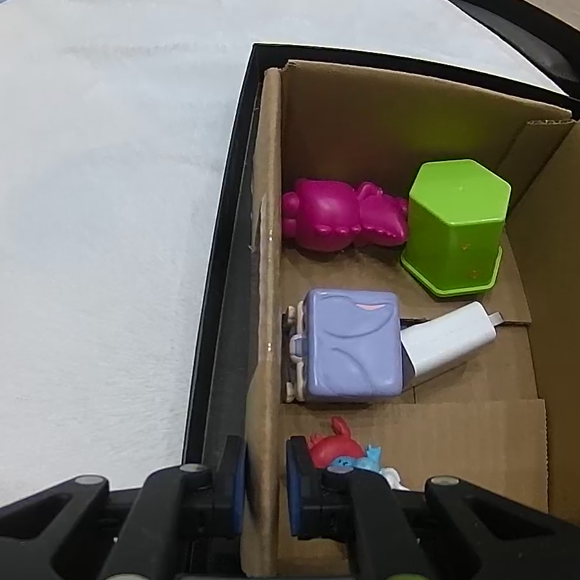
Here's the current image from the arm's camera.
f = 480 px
the lilac block width	4 centimeters.
camera depth of the white charger	20 centimeters.
